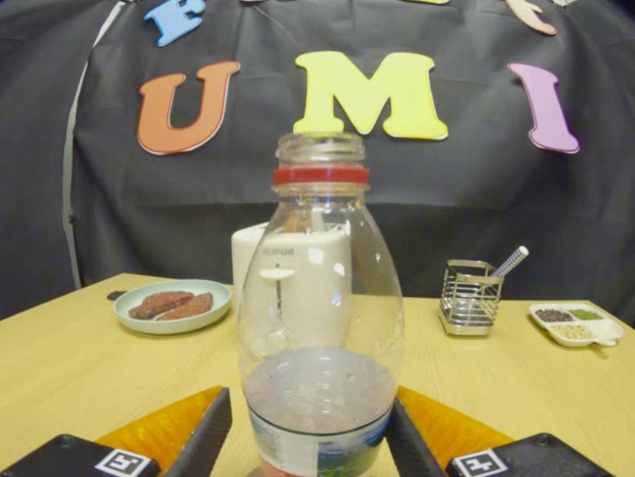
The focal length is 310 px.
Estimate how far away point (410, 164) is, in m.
0.584
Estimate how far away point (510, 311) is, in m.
0.437
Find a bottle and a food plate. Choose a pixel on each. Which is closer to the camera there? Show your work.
Bottle: pixel (318, 310), depth ≈ 9.4 cm
Food plate: pixel (197, 287), depth ≈ 57.8 cm
Depths: 9.4 < 57.8
Closer to the camera: bottle
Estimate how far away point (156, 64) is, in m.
0.697
